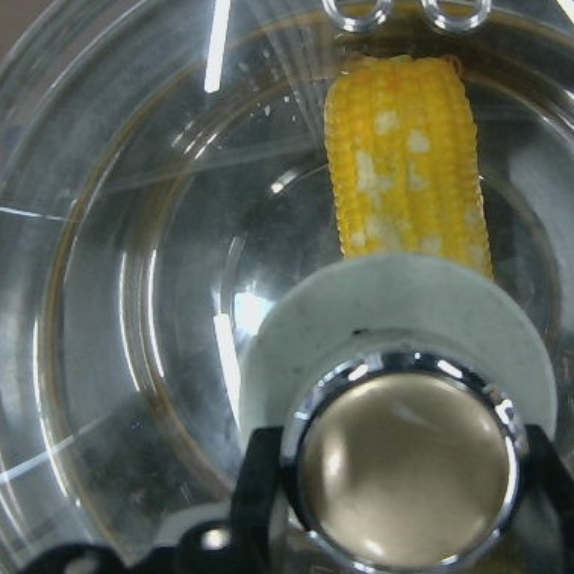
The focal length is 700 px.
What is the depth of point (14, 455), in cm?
19.8
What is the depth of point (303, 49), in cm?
21.7
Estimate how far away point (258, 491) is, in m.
0.13
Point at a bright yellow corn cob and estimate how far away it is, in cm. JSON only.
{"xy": [400, 127], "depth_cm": 22.2}
